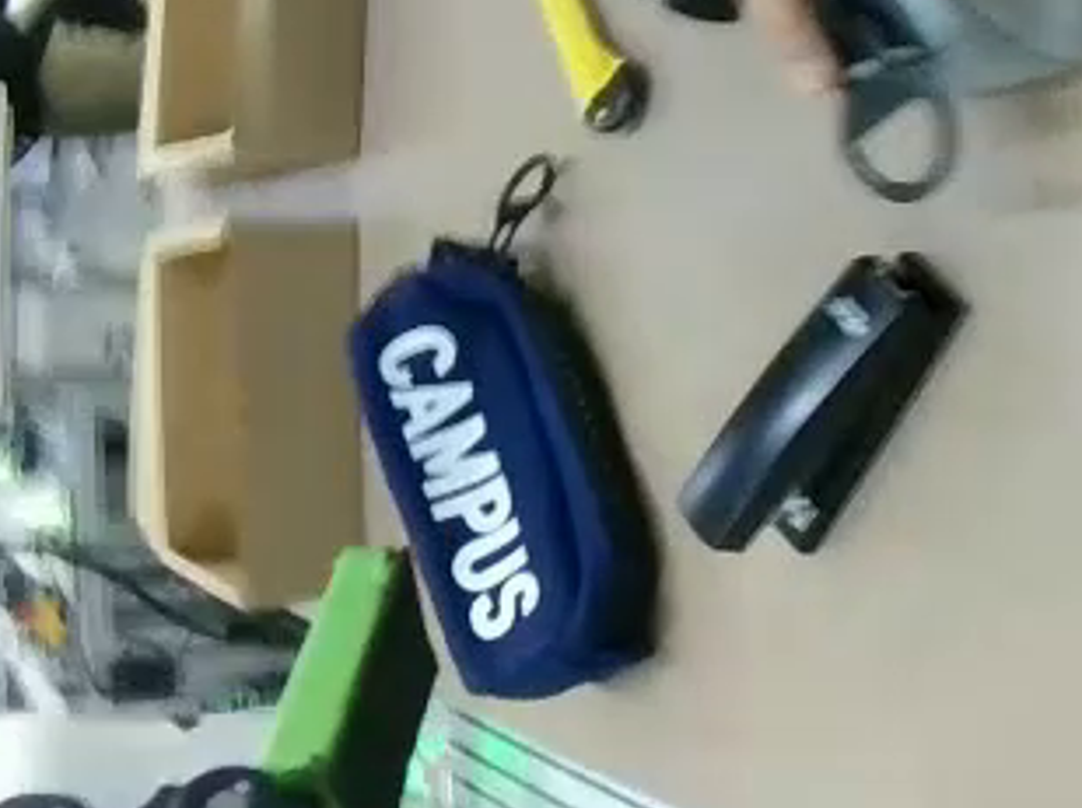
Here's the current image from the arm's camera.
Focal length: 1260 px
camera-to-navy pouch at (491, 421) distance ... 56.7 cm
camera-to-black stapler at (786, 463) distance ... 41.4 cm
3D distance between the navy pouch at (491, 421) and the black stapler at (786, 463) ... 19.7 cm
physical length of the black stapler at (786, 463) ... 11.8 cm
